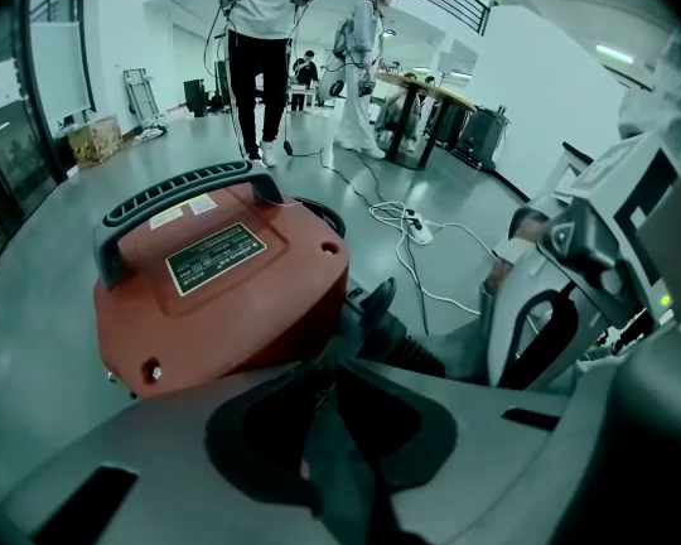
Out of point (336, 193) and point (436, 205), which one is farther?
point (436, 205)

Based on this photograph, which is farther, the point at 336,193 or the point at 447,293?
the point at 336,193

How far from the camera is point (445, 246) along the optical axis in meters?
0.976

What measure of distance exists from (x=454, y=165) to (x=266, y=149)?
265.6 cm

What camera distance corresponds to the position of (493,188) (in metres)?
2.216

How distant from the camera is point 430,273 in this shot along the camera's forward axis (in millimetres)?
817

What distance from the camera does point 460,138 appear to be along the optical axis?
2837 millimetres

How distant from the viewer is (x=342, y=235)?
76.6cm

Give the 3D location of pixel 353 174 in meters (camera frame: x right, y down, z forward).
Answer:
(0.107, -0.735, 1.334)

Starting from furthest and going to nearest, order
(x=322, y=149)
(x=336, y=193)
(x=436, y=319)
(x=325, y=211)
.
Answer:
(x=322, y=149), (x=336, y=193), (x=325, y=211), (x=436, y=319)

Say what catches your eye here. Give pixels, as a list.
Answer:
- black hose (397, 347)
- red vacuum (217, 280)

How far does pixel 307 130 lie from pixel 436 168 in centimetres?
169.2

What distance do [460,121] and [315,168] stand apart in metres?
3.699

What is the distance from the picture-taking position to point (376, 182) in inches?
52.03

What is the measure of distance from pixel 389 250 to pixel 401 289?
21.0 centimetres

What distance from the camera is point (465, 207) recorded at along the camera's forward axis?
1.424 metres

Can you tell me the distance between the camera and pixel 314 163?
135.0cm

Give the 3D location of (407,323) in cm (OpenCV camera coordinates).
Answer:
(23.4, 17.7, 63.5)
